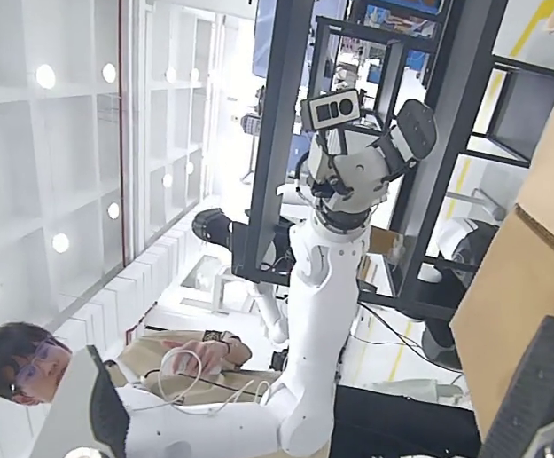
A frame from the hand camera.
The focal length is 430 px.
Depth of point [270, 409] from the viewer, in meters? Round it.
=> 0.63 meters
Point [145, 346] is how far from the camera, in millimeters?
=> 1071 millimeters
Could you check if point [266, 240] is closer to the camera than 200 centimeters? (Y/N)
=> Y
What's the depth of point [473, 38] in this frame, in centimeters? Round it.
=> 76 centimeters
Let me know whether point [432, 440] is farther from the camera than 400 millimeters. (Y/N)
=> Y
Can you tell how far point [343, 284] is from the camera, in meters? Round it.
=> 0.58 meters
